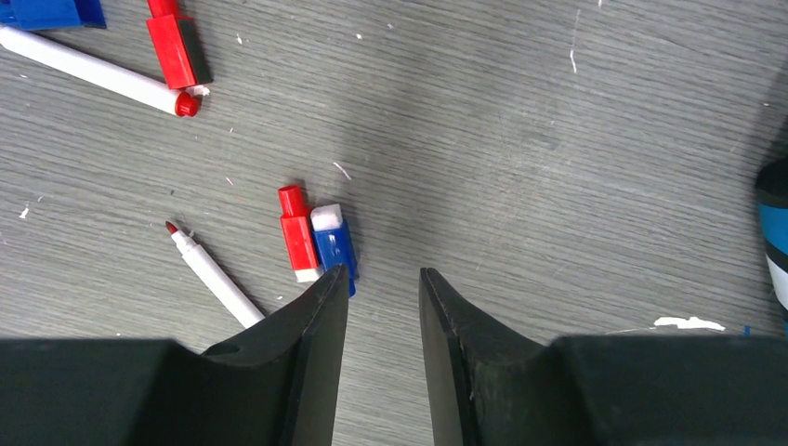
Input: The white pen at <236, 302> — how far ahead of the fingertips along the approach axis in centimeters?
Output: 1.0 cm more.
Input: Is the white pen at <236, 302> on the left or right of the gripper as seen in the photo?
Output: Left, as far as I can tell.
